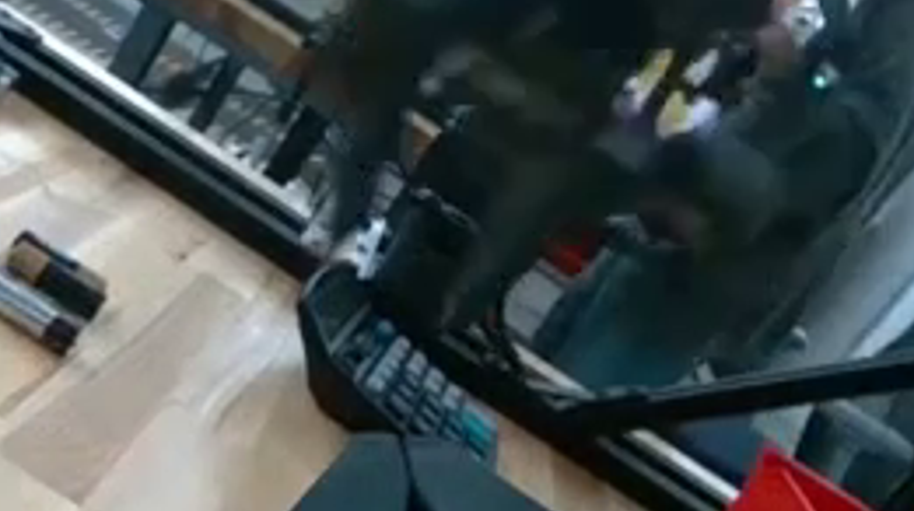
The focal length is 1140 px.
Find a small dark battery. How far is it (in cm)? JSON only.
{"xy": [40, 264], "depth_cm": 53.5}
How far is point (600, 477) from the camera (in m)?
0.76
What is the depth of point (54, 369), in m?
0.49
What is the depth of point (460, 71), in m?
0.36
